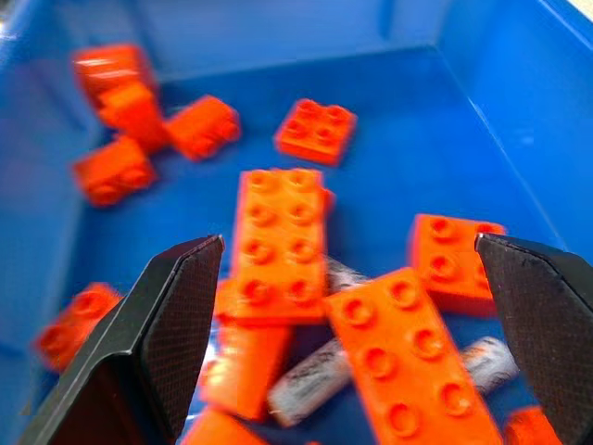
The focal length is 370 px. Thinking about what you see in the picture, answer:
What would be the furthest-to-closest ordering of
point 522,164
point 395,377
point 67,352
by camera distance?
point 522,164
point 67,352
point 395,377

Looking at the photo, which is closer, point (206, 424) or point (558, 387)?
point (558, 387)

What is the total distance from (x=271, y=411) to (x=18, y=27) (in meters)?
0.208

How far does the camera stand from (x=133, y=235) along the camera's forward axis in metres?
0.173

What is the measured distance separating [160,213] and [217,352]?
0.261ft

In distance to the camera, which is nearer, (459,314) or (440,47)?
(459,314)

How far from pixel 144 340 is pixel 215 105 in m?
0.161

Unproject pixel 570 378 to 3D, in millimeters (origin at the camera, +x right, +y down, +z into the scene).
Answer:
(51, 29, 66)

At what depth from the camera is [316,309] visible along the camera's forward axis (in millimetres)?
126

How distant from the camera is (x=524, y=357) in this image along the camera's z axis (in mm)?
80

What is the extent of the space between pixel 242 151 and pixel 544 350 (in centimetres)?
16.1

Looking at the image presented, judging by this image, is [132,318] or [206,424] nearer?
[132,318]

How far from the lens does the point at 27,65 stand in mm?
174

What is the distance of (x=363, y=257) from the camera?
0.160 m

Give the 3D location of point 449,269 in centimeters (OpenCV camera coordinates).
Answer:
(5.6, 1.7, 13.2)

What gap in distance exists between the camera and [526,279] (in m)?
0.080

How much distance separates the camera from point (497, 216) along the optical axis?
0.167 metres

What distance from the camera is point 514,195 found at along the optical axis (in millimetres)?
172

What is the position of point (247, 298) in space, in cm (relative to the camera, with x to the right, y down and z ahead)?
(-1.5, 2.6, 12.6)

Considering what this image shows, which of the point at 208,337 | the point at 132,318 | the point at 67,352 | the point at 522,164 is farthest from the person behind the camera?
the point at 522,164

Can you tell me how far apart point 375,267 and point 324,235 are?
27mm

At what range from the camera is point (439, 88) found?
218 millimetres

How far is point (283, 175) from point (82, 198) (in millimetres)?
106
